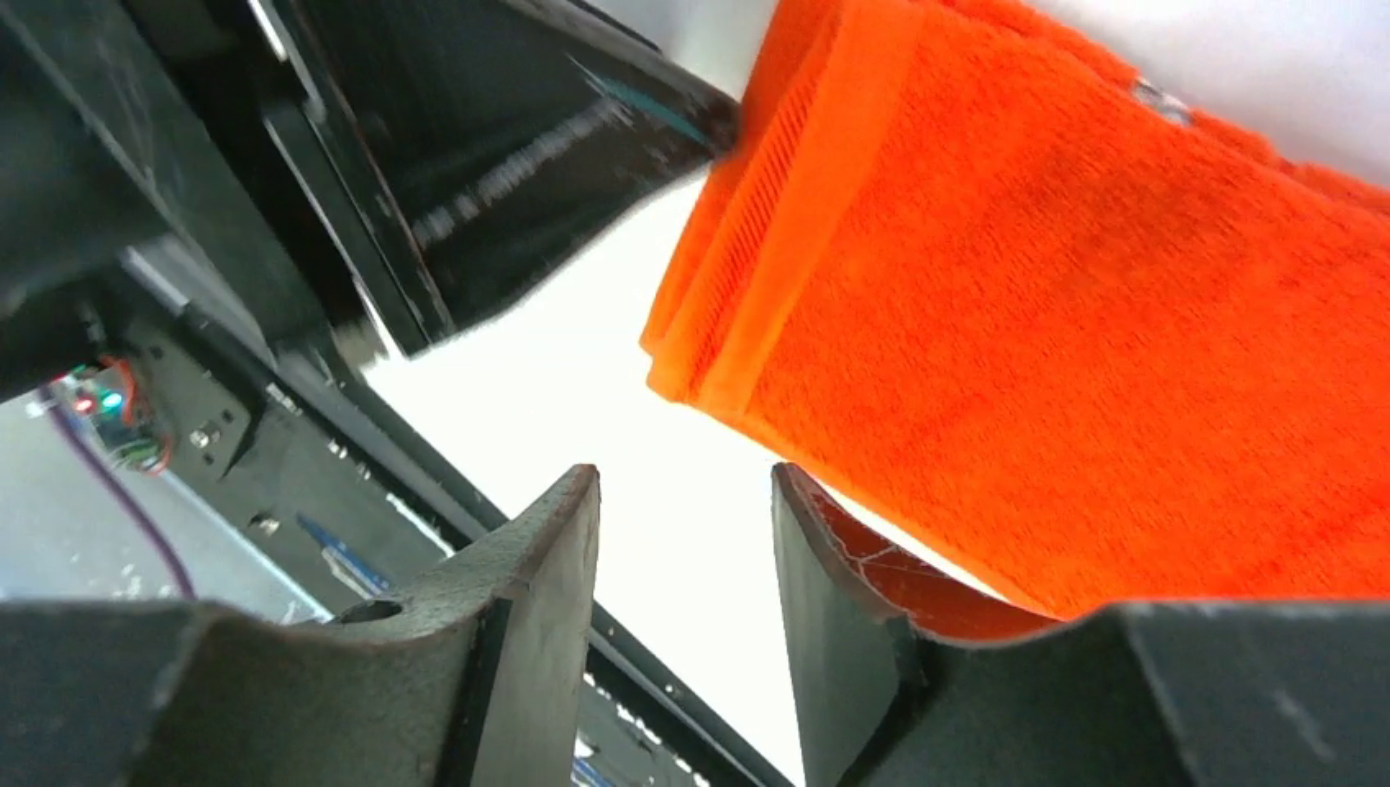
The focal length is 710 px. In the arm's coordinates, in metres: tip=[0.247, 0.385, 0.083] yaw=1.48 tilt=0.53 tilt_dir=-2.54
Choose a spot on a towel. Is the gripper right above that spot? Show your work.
Towel: pixel (1020, 299)
Spot straight below the gripper: (761, 360)
Gap right in the image ~ 0.062 m
Gap up in the image ~ 0.027 m
Image right, in the arm's axes = (cos(yaw), sin(yaw)) = (cos(1.48), sin(1.48)) = (0.091, 0.996)
Image up, in the arm's axes = (-sin(yaw), cos(yaw)) = (-0.996, 0.091)
Move = gap right * image right + gap up * image up = 0.062 * (0.091, 0.996) + 0.027 * (-0.996, 0.091) = (-0.021, 0.064) m
Target = tip + move = (0.247, 0.385) + (-0.021, 0.064) = (0.226, 0.449) m
Distance to move = sqrt((-0.021)**2 + 0.064**2) = 0.067 m
Lined up (within 0.02 m)? 0.067 >= 0.02, so no
